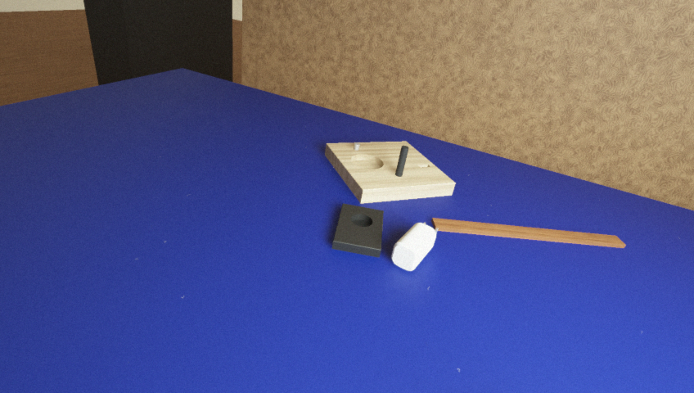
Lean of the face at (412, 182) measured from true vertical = 88 deg
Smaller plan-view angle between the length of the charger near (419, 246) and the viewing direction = 29 deg
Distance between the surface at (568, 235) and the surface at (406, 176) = 0.181 meters
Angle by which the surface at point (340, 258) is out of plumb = 90 deg
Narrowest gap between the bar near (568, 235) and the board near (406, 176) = 0.044 meters
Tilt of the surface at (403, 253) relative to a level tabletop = 90 deg
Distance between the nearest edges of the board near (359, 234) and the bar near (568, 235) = 0.052 meters
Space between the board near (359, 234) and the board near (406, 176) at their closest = 0.020 meters
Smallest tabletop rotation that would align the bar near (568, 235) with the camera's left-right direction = 2 deg
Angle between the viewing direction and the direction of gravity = 60 deg
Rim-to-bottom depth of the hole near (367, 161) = 0.008 meters
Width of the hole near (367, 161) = 0.040 meters
